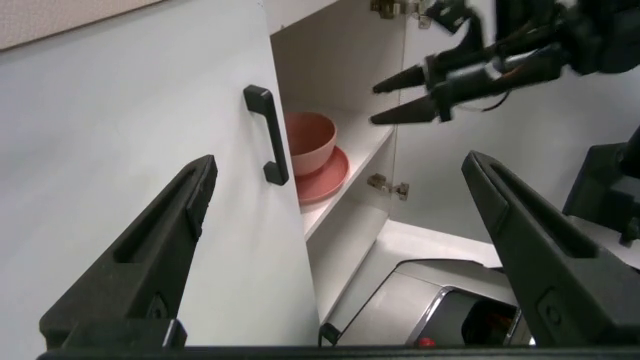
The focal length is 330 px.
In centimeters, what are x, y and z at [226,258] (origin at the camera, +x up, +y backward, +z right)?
(-7.1, -31.1, -9.0)

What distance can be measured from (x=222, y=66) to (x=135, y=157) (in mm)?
91

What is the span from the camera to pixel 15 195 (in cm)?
15.6

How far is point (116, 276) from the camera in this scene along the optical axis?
7.3 centimetres

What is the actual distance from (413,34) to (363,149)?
0.221 metres

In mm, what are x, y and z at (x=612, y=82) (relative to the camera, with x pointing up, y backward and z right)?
(160, -515, 461)

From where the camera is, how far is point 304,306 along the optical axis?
51.1 centimetres

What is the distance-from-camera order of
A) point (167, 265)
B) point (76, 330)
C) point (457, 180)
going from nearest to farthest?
point (76, 330)
point (167, 265)
point (457, 180)

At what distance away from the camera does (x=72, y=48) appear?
0.519 feet

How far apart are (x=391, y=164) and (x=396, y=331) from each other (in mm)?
360

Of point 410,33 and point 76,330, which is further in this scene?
point 410,33

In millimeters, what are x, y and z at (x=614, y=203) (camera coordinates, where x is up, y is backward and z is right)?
(-27, -443, 400)

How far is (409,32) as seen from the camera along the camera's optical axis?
575mm

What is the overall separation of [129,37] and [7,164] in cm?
8.7

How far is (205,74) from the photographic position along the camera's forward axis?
0.231 metres

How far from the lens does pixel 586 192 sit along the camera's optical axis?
0.472 meters

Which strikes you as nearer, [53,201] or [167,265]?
[167,265]

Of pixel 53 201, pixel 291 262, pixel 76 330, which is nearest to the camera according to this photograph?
pixel 76 330

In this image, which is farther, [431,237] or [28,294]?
[431,237]

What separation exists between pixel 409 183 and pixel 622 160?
0.382 metres

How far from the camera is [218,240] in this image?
0.964ft

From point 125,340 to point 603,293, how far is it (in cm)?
9.8

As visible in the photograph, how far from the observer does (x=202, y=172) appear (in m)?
0.111
